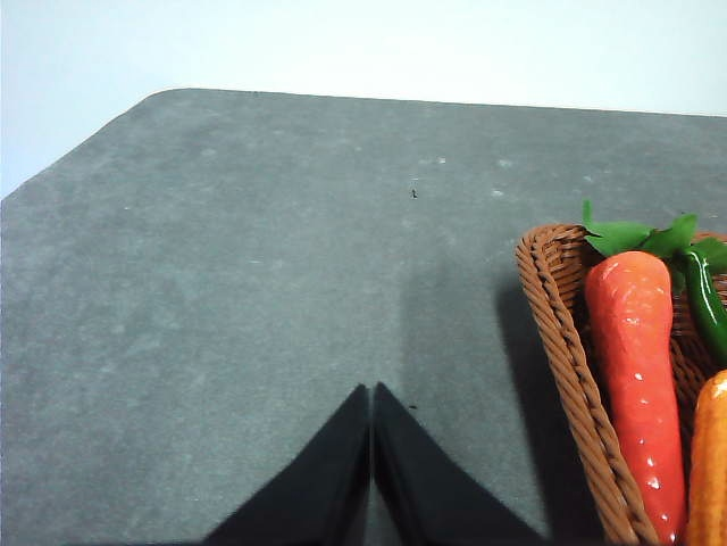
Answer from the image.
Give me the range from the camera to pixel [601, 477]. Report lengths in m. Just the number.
0.170

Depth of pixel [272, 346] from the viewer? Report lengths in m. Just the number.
0.309

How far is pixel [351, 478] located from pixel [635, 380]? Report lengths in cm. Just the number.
19.3

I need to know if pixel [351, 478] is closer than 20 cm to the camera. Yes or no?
Yes

